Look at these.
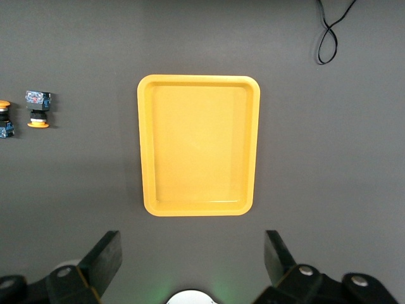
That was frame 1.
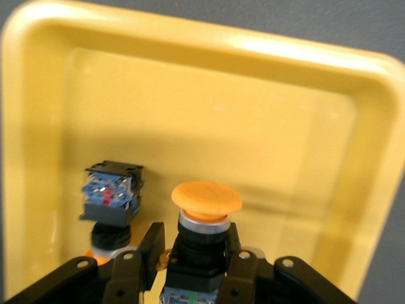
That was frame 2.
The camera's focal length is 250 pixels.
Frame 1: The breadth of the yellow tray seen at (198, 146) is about 26.6 cm.
